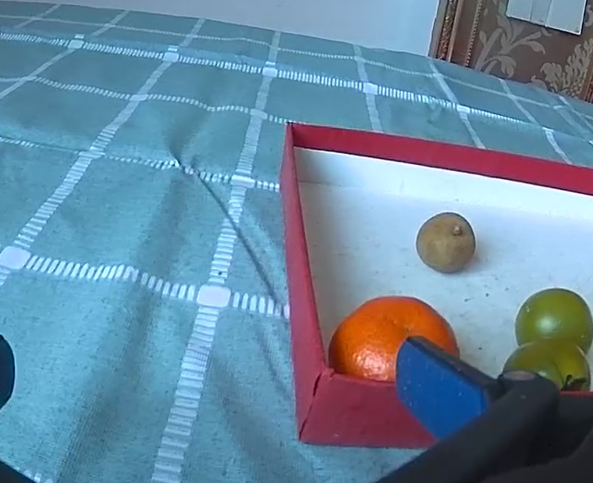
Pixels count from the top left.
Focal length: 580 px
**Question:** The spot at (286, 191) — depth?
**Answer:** roughly 0.279 m

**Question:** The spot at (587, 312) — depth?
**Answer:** roughly 0.222 m

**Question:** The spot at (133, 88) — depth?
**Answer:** roughly 0.422 m

